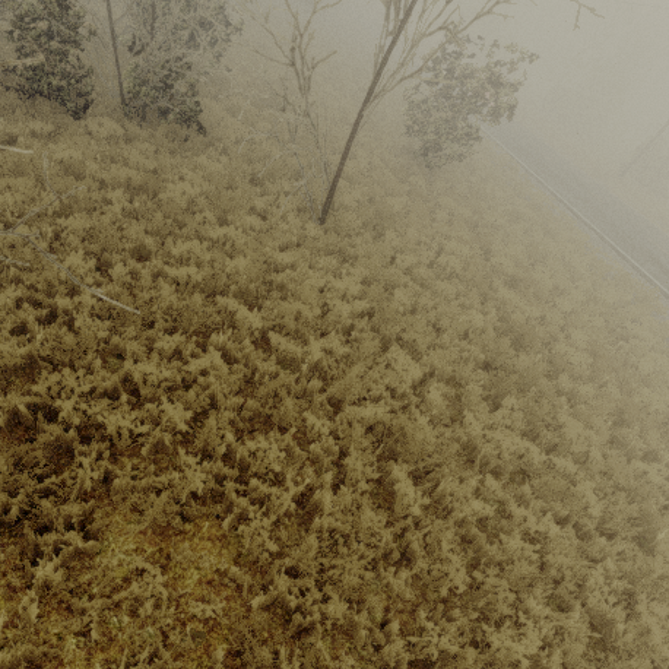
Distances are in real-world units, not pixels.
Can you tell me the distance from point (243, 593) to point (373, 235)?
9176mm

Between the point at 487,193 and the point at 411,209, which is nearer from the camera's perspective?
the point at 411,209

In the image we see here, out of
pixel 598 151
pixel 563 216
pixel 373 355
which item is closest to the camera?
pixel 373 355

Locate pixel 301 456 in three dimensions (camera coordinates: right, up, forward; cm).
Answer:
(-43, -162, 622)

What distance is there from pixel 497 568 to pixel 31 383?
611cm

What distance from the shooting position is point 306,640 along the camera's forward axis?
4.63 m

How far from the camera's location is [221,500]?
217 inches

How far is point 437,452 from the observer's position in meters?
7.08

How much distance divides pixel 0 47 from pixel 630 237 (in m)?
23.5

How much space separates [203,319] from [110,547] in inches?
141

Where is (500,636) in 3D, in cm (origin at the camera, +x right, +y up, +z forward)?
(175, -317, 490)

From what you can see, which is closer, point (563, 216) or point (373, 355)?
point (373, 355)

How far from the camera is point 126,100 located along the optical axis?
11748 mm

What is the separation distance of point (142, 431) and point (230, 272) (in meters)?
3.70

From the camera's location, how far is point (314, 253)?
10.3 metres

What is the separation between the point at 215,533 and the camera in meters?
5.19

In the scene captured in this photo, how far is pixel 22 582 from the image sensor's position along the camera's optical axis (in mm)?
4279

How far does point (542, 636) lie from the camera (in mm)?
5271

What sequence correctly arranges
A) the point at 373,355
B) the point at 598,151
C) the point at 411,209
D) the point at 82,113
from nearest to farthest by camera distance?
1. the point at 373,355
2. the point at 82,113
3. the point at 411,209
4. the point at 598,151

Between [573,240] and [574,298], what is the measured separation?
5.54 metres

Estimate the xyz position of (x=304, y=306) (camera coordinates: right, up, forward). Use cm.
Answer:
(-49, 47, 774)

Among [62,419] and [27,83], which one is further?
[27,83]
